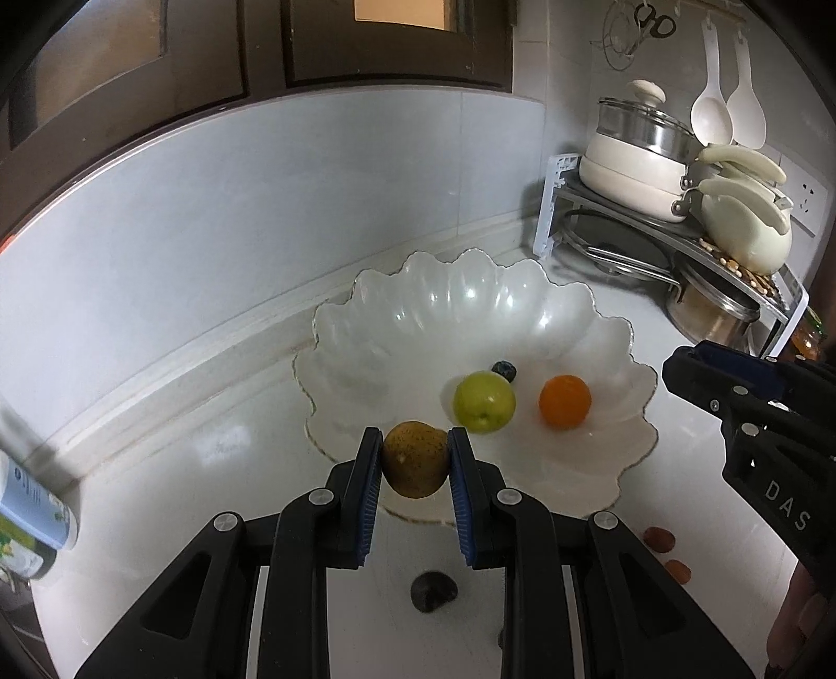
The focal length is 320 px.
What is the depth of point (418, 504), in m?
0.165
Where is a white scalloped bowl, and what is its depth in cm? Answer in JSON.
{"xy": [390, 356], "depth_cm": 30.1}
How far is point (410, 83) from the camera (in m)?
0.289
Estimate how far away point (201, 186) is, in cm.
18.9
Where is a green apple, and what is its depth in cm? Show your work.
Position in the image: (483, 399)
Edges: (453, 401), (515, 401)
Apparent span = 515 − 453 = 62 px
Physical span ≈ 4.6 cm
Depth = focal length × physical span ÷ apparent span = 320 × 4.6 ÷ 62 = 23.7 cm
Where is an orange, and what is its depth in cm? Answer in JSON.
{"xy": [564, 401], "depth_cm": 23.1}
